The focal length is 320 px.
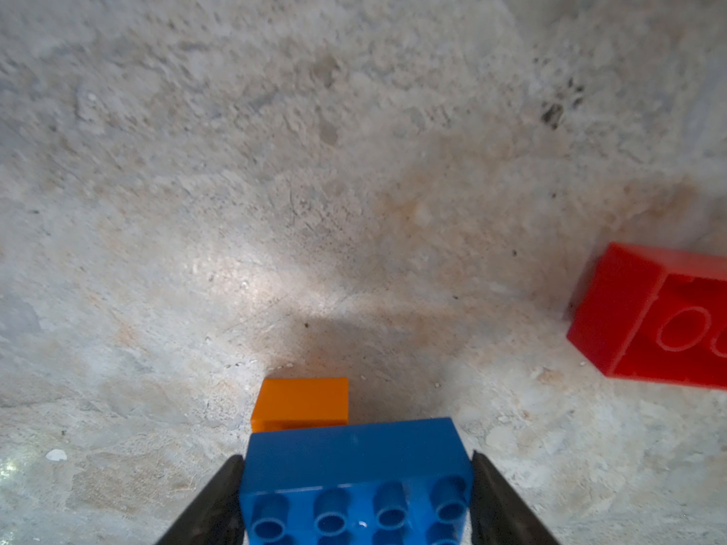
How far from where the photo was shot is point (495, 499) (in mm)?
73

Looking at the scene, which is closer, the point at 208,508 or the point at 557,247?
the point at 208,508

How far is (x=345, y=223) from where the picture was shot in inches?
3.91

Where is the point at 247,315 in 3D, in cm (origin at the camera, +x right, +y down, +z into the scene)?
(-4.0, 1.4, 11.0)

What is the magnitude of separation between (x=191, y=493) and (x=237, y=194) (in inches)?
5.20

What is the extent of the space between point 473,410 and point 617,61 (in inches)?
4.41

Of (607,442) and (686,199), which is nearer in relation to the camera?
(686,199)

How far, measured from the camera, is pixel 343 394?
0.365ft

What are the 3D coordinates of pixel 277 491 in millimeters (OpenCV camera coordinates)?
(-21, 50, 76)

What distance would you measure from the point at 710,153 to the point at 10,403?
25.3cm

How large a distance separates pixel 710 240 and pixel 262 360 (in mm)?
151

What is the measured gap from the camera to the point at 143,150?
0.299ft

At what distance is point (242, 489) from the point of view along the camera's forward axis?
7.7 centimetres

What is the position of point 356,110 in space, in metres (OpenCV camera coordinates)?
(-0.002, -0.041, 0.089)

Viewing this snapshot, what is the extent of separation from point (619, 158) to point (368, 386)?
0.341 ft

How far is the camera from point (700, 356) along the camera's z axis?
98 mm

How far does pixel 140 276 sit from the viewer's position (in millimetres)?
103

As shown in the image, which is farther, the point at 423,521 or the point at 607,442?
the point at 607,442

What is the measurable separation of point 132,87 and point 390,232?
0.263 ft

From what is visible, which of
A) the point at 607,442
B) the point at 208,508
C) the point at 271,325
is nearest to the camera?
the point at 208,508

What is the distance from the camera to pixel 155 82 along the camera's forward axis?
8.6 cm

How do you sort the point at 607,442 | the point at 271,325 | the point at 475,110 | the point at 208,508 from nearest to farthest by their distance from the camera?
the point at 208,508 → the point at 475,110 → the point at 271,325 → the point at 607,442

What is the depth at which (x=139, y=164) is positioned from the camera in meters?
0.09
